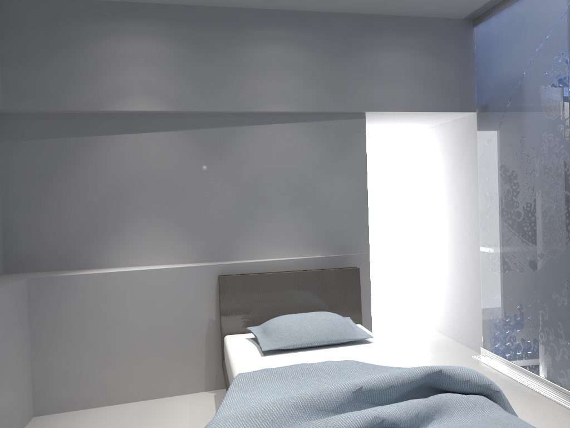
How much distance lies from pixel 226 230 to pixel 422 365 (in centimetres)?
187

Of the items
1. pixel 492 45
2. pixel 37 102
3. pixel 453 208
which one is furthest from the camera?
pixel 453 208

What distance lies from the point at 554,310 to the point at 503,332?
619 millimetres

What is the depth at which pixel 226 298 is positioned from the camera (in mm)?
3449

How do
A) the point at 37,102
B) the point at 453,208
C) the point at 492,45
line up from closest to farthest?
the point at 37,102 < the point at 492,45 < the point at 453,208

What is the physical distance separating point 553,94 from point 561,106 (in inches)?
4.5

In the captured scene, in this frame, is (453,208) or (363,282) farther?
(453,208)

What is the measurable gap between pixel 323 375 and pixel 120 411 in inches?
62.0

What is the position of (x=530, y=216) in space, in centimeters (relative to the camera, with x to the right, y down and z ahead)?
(170, 2, 342)

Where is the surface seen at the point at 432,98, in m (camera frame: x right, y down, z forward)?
(1.18, -0.92, 3.94)

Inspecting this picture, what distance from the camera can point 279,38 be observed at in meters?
3.66

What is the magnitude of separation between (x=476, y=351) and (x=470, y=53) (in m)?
2.48

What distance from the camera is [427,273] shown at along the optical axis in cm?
500

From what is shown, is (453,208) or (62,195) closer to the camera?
(62,195)

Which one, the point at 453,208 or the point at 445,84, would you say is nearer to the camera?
the point at 445,84

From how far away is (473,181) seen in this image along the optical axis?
413 cm

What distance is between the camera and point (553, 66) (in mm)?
3148

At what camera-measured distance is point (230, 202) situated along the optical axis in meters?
3.67

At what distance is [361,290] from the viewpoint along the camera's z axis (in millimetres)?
3861

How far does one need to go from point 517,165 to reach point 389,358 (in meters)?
1.75

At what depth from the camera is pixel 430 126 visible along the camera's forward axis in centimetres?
473

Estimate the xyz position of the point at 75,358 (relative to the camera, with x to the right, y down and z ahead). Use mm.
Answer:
(-1380, 947, 3250)

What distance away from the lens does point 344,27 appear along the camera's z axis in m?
3.77
